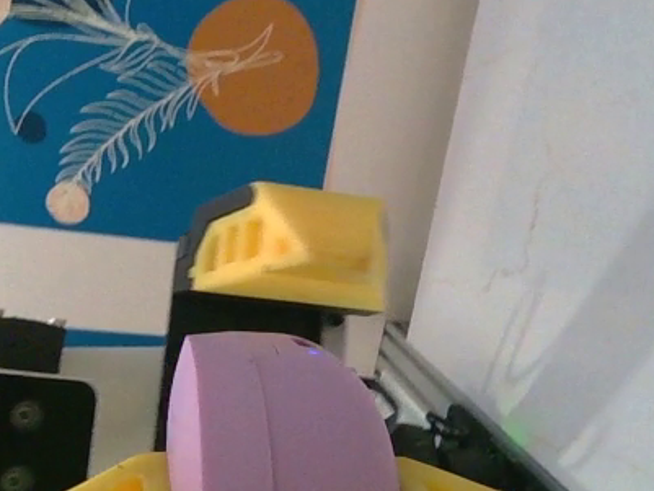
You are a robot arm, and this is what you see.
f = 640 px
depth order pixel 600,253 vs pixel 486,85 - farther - pixel 486,85
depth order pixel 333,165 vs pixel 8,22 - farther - pixel 333,165
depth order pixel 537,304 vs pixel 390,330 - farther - pixel 390,330
